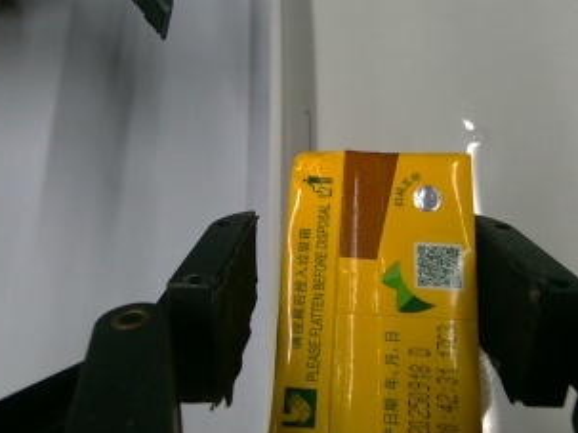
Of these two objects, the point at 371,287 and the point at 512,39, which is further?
the point at 512,39

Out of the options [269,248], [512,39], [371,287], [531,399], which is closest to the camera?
[531,399]

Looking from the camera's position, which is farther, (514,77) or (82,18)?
(82,18)

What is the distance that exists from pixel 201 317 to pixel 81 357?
0.504 ft

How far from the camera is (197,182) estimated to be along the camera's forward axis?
215mm

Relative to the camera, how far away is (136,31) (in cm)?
24.0

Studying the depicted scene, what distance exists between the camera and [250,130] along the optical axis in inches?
8.68

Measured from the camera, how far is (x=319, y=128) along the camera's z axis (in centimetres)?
21.7

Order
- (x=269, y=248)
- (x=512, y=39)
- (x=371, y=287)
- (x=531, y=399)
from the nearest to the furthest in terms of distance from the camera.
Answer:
(x=531, y=399) < (x=371, y=287) < (x=269, y=248) < (x=512, y=39)

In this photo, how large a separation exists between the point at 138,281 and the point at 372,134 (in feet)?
0.453

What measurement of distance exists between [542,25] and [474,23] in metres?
0.039

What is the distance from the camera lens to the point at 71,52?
238mm

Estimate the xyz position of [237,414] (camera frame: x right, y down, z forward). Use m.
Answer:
(-0.022, 0.086, 0.182)

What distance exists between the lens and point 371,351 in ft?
0.318

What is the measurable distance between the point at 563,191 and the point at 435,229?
0.509 ft

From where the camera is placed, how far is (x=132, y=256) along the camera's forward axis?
206mm

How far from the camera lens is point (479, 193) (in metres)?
0.201

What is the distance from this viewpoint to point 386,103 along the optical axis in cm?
22.1

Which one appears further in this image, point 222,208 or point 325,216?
point 222,208

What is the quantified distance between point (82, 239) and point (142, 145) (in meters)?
0.055

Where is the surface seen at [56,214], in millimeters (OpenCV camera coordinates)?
(-115, -1, 214)

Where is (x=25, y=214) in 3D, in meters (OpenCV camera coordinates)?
(-0.130, -0.001, 0.214)
